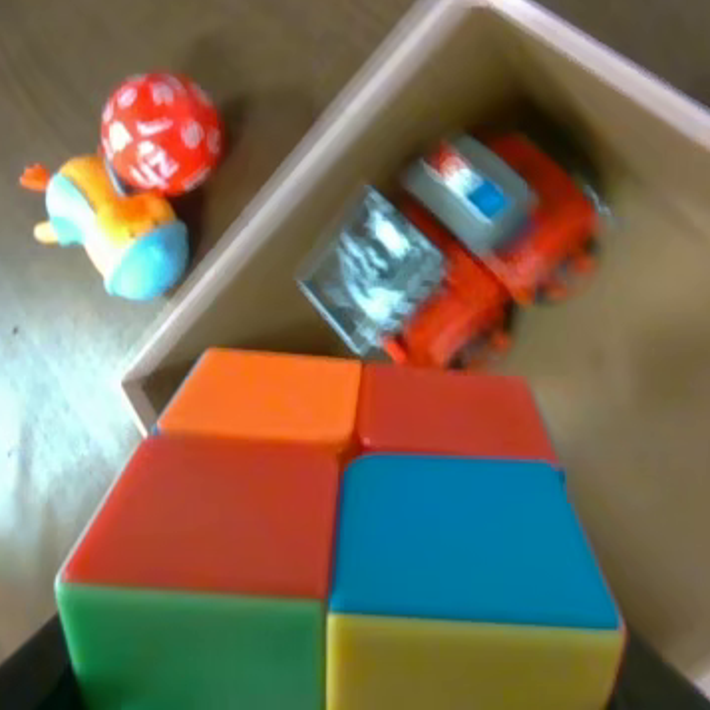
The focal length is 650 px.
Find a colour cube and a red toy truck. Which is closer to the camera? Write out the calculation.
Colour cube: pixel (333, 559), depth ≈ 6.7 cm
Red toy truck: pixel (478, 241), depth ≈ 22.0 cm
Depths: 6.7 < 22.0
Closer: colour cube
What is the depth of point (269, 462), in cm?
8.0
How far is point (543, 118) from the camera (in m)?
0.263
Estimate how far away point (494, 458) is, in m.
0.080
